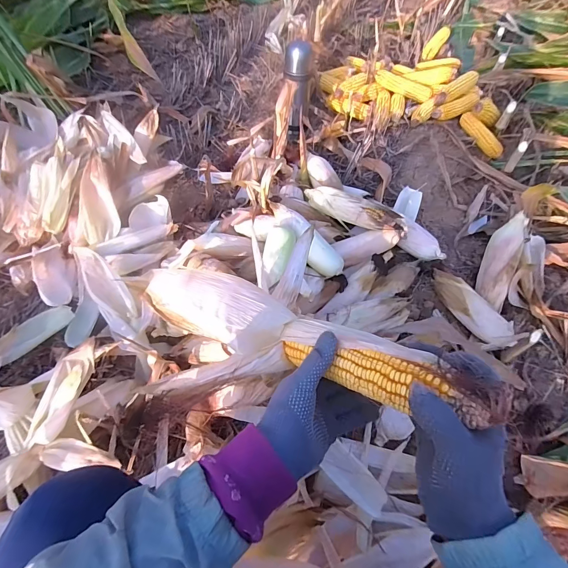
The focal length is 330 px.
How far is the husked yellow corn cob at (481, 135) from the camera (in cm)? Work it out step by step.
Edge pixels: (462, 114), (500, 157)
True size: about 20.3 cm
Size in pixels = sqrt((500 - 462)^2 + (157 - 114)^2) = 57 px
Depth = focal length * true size / size in pixels = 330 * 20.3 / 57 = 117.5 cm
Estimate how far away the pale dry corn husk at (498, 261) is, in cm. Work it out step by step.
Edge pixels: (522, 210), (490, 303)
True size: about 23.6 cm
Size in pixels = sqrt((522 - 490)^2 + (303 - 210)^2) = 98 px
Depth = focal length * true size / size in pixels = 330 * 23.6 / 98 = 79.5 cm
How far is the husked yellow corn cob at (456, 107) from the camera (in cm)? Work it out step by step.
Edge pixels: (432, 118), (480, 95)
True size: about 19.1 cm
Size in pixels = sqrt((480 - 432)^2 + (118 - 95)^2) = 53 px
Depth = focal length * true size / size in pixels = 330 * 19.1 / 53 = 118.9 cm
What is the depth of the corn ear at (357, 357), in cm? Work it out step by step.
Edge pixels: (149, 280), (506, 417)
True size: about 37.3 cm
Size in pixels = sqrt((506 - 149)^2 + (417 - 280)^2) = 382 px
Depth = focal length * true size / size in pixels = 330 * 37.3 / 382 = 32.2 cm
